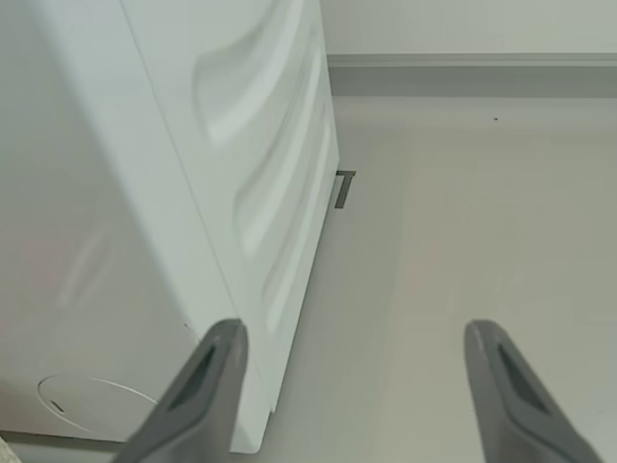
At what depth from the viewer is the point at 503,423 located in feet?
0.277

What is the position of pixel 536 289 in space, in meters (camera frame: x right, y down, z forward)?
(0.243, 0.062, 0.593)

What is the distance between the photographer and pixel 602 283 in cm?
58.3

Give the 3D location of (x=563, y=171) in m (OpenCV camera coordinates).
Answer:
(0.332, -0.078, 0.746)

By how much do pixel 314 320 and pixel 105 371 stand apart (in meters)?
0.261

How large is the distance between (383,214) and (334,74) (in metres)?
0.420

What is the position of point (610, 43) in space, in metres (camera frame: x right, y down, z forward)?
(0.409, -0.254, 0.795)

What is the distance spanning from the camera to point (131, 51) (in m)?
0.279

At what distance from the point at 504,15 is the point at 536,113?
148mm

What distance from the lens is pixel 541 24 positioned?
79.9 cm

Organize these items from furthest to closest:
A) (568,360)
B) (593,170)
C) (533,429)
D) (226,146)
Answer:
(593,170) > (568,360) > (226,146) > (533,429)

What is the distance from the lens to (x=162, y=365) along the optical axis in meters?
0.369

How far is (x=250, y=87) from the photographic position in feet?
1.473

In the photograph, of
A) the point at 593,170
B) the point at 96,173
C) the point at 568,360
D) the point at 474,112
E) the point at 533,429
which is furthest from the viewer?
the point at 474,112

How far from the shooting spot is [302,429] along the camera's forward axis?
19.55 inches

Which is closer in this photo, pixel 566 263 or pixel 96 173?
pixel 96 173

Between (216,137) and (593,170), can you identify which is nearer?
(216,137)

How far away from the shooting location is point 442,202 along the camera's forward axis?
0.734 m

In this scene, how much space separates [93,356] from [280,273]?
18.9 centimetres

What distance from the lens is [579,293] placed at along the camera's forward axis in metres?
0.578

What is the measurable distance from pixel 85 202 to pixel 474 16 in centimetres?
68.7

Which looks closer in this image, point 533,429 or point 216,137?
point 533,429

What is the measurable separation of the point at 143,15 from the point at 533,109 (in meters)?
0.720
